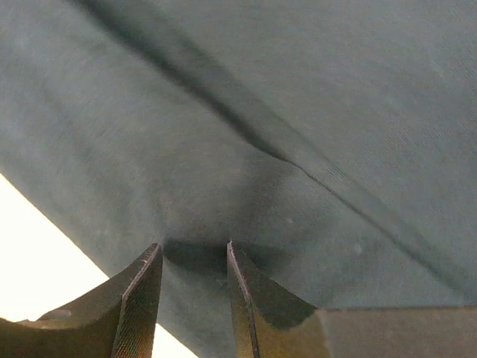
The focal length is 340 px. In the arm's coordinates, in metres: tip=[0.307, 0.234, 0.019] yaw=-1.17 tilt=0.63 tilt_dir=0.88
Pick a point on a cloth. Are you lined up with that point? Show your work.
Cloth: at (272, 102)
Spot straight below the gripper: (194, 248)
Error right in the image: about 0.031 m
Error up in the image: about 0.063 m
Image right, in the arm's axes = (cos(yaw), sin(yaw)) = (cos(-1.17), sin(-1.17)) = (0.390, -0.921)
Image up, in the arm's axes = (-sin(yaw), cos(yaw)) = (0.921, 0.390)
Move = error right * image right + error up * image up = 0.031 * (0.390, -0.921) + 0.063 * (0.921, 0.390) = (0.070, -0.004) m
New position = tip + move = (0.307, 0.234) + (0.070, -0.004) = (0.377, 0.230) m
Distance to move = sqrt(0.070^2 + (-0.004)^2) = 0.070 m
Lined up (within 0.02 m)? 0.070 >= 0.02, so no
